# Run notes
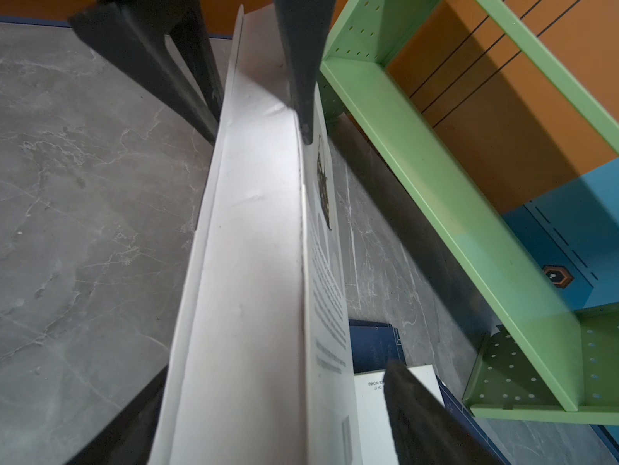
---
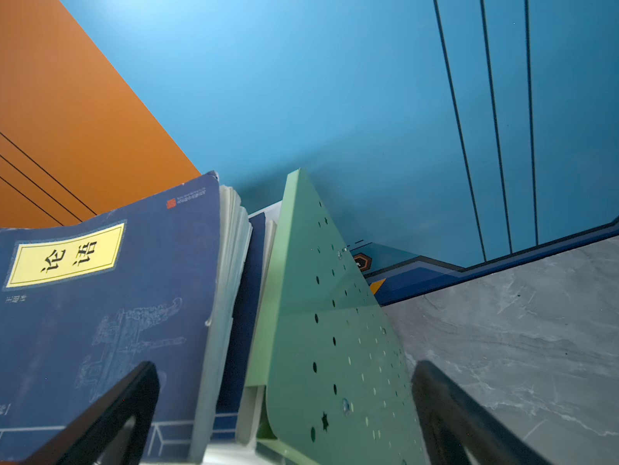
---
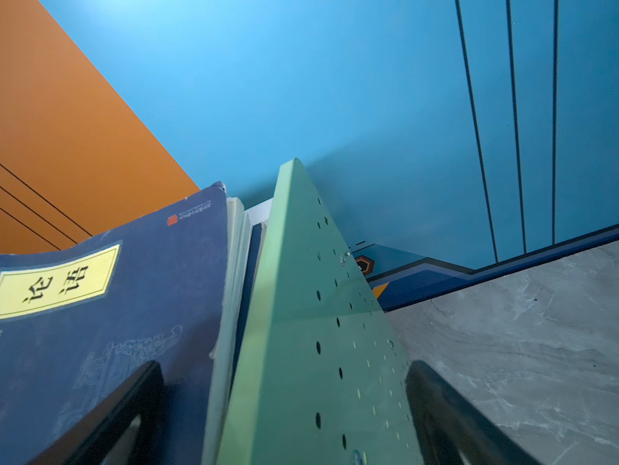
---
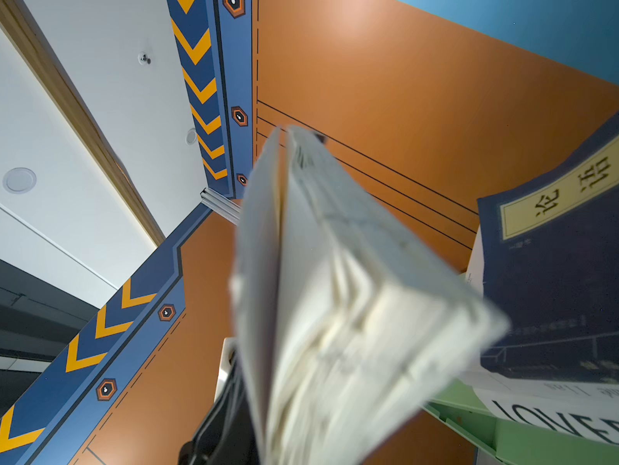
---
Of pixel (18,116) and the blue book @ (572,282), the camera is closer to the blue book @ (572,282).
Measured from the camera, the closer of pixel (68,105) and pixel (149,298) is pixel (149,298).
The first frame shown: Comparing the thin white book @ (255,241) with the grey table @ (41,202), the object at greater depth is the grey table.
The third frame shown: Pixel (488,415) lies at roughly 34.2cm from the camera.
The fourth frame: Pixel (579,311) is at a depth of 14.4cm.
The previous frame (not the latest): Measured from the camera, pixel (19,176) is 30.8cm away.
